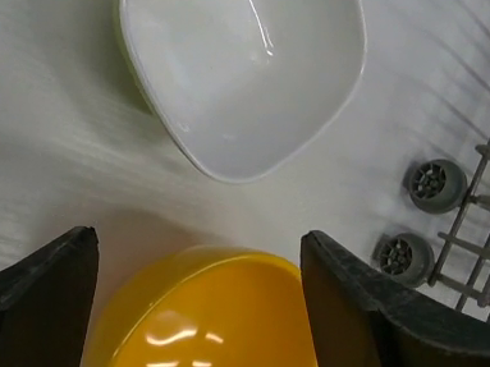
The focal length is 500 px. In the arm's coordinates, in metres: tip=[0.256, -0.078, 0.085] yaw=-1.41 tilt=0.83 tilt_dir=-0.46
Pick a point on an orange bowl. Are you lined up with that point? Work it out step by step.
Orange bowl: pixel (200, 359)
Going straight down, the gripper lands at: (105, 182)
Offset right in the image ~ 0.038 m
Offset up in the image ~ -0.093 m
Image right, in the arm's axes = (cos(yaw), sin(yaw)) = (cos(-1.41), sin(-1.41)) = (0.160, -0.987)
Image up, in the arm's axes = (-sin(yaw), cos(yaw)) = (0.987, 0.160)
Move = offset right * image right + offset up * image up = 0.038 * (0.160, -0.987) + (-0.093) * (0.987, 0.160) = (-0.086, -0.052) m
Target = tip + move = (0.256, -0.078) + (-0.086, -0.052) = (0.170, -0.130) m
Length of the move = sqrt((-0.086)**2 + (-0.052)**2) = 0.100 m
Lined up (within 0.02 m)? 0.100 >= 0.02, so no
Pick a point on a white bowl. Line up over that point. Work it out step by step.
White bowl: pixel (243, 18)
Going straight down, the gripper lands at: (105, 182)
Offset right in the image ~ 0.065 m
Offset up in the image ~ 0.069 m
Image right, in the arm's axes = (cos(yaw), sin(yaw)) = (cos(-1.41), sin(-1.41)) = (0.160, -0.987)
Image up, in the arm's axes = (-sin(yaw), cos(yaw)) = (0.987, 0.160)
Move = offset right * image right + offset up * image up = 0.065 * (0.160, -0.987) + 0.069 * (0.987, 0.160) = (0.079, -0.053) m
Target = tip + move = (0.256, -0.078) + (0.079, -0.053) = (0.335, -0.131) m
Length of the move = sqrt(0.079**2 + (-0.053)**2) = 0.095 m
Lined up already (within 0.02 m)? 0.095 >= 0.02, so no
